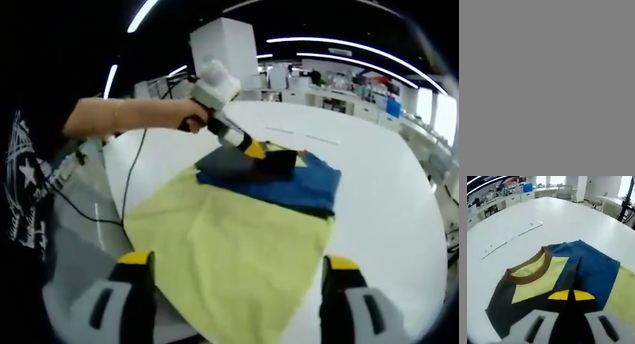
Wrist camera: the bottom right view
Straight-line distance, the brown collar near <529, 271> to the spot at pixel <534, 305>: 8.1 centimeters.
Of the brown collar near <529, 271> and the spot at pixel <554, 185>, the lower depth value goes to the brown collar near <529, 271>.
Given the white table near <559, 220> and the garment near <559, 277>, the farther one from the lens is the white table.
The distance between the camera and the spot at pixel <527, 240> comes out to 28.2 centimeters.
The depth of the spot at pixel <548, 209> is 47.7 centimeters.
From the camera's viewpoint, the farther of the spot at pixel <514, 220> and the spot at pixel <534, 305> is the spot at pixel <514, 220>.
Looking at the spot at pixel <515, 237> and the spot at pixel <582, 222>, what sits nearer the lens is the spot at pixel <515, 237>.
